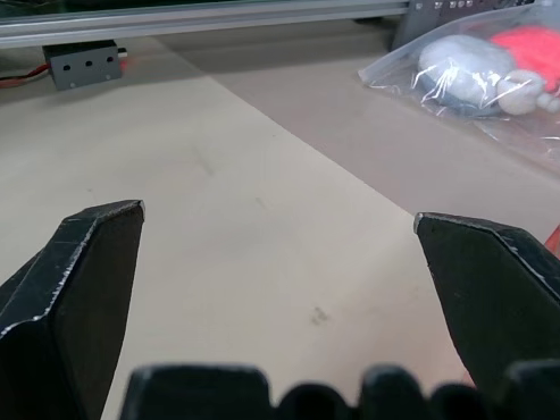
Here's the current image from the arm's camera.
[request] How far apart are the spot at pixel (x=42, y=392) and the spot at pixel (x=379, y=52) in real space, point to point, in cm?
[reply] Roughly 49.9 cm.
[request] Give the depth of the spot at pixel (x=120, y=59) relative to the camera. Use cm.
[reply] Roughly 42.5 cm.
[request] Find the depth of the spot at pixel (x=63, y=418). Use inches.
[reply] Roughly 2.5 in.
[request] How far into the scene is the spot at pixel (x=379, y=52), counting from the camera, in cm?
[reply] Roughly 49.5 cm.
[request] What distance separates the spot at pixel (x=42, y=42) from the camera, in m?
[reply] Roughly 0.336 m.
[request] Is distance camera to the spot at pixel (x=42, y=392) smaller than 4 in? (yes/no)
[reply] Yes.
